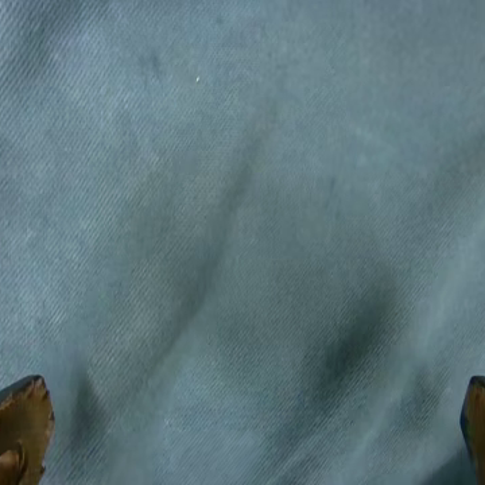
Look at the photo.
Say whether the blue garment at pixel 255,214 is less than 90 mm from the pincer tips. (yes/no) Yes
